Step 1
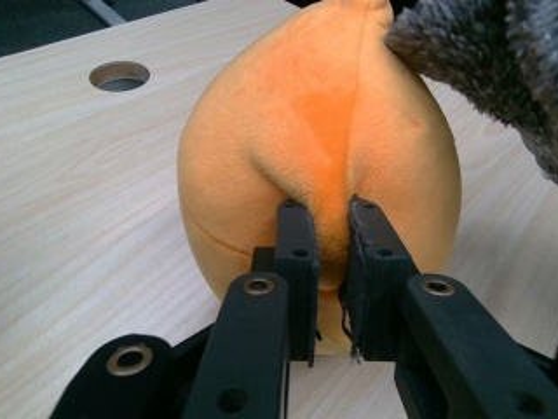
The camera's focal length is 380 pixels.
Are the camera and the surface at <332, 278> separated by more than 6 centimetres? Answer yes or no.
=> yes
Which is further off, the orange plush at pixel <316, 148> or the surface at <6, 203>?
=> the surface at <6, 203>
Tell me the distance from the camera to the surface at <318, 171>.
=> 10.0 centimetres
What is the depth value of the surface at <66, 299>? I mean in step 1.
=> 19.8 centimetres
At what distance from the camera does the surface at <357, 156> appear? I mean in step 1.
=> 10.4 centimetres
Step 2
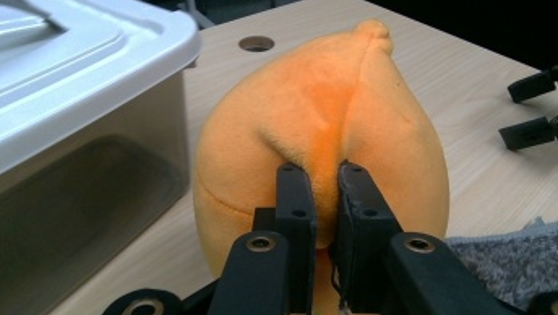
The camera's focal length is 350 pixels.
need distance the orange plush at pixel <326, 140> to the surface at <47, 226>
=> 17.3 centimetres
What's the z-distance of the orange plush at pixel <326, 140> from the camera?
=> 10.1 centimetres
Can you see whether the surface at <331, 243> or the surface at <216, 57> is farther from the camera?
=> the surface at <216, 57>
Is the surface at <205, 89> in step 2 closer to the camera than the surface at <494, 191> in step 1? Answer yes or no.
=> no
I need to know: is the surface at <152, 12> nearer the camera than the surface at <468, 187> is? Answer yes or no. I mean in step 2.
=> yes
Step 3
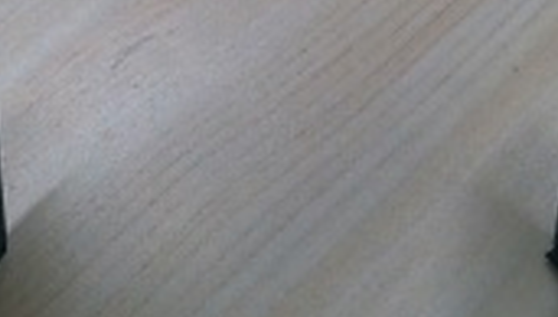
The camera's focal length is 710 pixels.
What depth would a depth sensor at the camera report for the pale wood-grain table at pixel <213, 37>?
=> 11.9 centimetres
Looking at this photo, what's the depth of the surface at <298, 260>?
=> 10.5 centimetres
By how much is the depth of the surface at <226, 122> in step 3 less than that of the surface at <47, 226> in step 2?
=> 8.0 centimetres
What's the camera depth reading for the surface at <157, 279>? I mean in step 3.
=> 10.3 centimetres
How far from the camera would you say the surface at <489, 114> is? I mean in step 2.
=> 38.3 centimetres
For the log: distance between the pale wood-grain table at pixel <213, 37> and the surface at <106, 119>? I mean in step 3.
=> 2.3 centimetres
